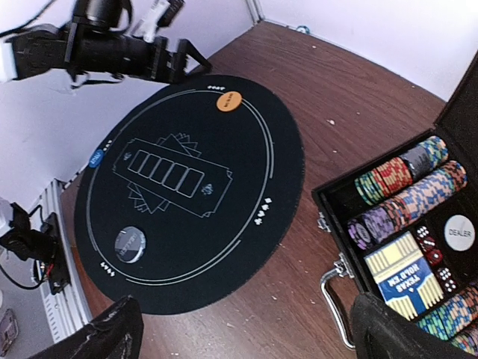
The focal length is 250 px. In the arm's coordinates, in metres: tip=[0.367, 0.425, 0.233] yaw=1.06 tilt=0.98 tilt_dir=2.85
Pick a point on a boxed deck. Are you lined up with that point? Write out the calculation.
Boxed deck: pixel (406, 272)
Going straight down, the gripper lands at: (304, 311)
Offset right in the picture: about 0.124 m
Offset up in the picture: about 0.025 m
Picture right, in the arm's axes = (cos(yaw), sin(yaw)) = (cos(1.06), sin(1.06)) = (0.489, 0.872)
Picture up, in the arm's axes = (-sin(yaw), cos(yaw)) = (-0.872, 0.489)
Move = offset right * picture right + offset up * picture up = 0.124 * (0.489, 0.872) + 0.025 * (-0.872, 0.489) = (0.039, 0.120) m
Target = tip + move = (0.367, 0.425) + (0.039, 0.120) = (0.406, 0.545) m
Distance to move = sqrt(0.039^2 + 0.120^2) = 0.126 m
Lined up (within 0.02 m)? 0.126 >= 0.02, so no
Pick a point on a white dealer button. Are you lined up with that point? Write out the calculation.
White dealer button: pixel (458, 229)
Going straight down, the gripper lands at: (304, 311)
Offset right in the picture: about 0.215 m
Offset up in the picture: about 0.061 m
Picture right, in the arm's axes = (cos(yaw), sin(yaw)) = (cos(1.06), sin(1.06)) = (0.489, 0.872)
Picture up, in the arm's axes = (-sin(yaw), cos(yaw)) = (-0.872, 0.489)
Move = offset right * picture right + offset up * picture up = 0.215 * (0.489, 0.872) + 0.061 * (-0.872, 0.489) = (0.052, 0.217) m
Target = tip + move = (0.367, 0.425) + (0.052, 0.217) = (0.419, 0.642) m
Distance to move = sqrt(0.052^2 + 0.217^2) = 0.223 m
Lined up (within 0.02 m)? 0.223 >= 0.02, so no
